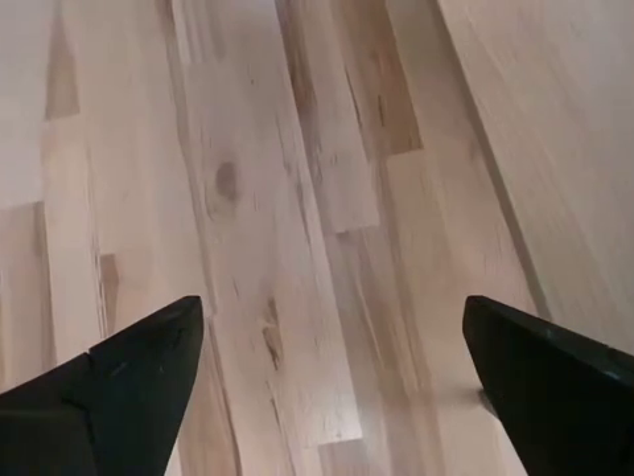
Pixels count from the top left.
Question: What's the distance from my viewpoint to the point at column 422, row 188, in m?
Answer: ~0.323 metres

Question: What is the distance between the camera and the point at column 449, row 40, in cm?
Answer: ~18.5 centimetres

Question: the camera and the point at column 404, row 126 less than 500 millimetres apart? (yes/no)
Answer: Yes

